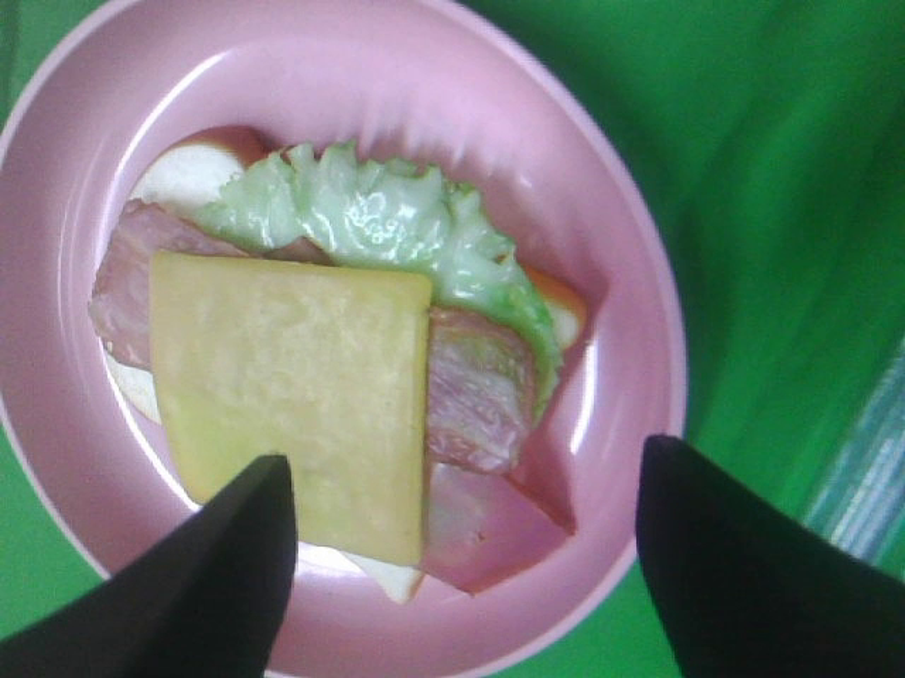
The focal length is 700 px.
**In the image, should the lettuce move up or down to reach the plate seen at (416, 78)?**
up

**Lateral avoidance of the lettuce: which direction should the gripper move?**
right

